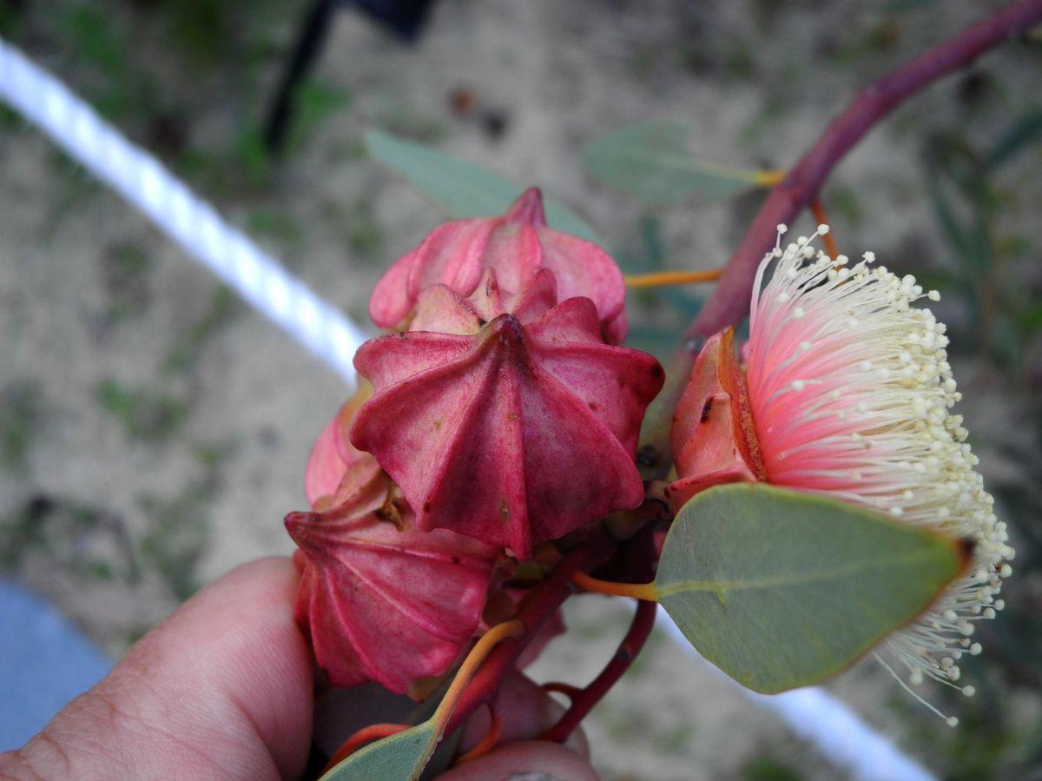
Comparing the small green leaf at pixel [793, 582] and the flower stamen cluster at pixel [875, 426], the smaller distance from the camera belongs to the small green leaf.
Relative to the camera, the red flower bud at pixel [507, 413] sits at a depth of 16.0 cm.
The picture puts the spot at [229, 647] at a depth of 21.0 cm.
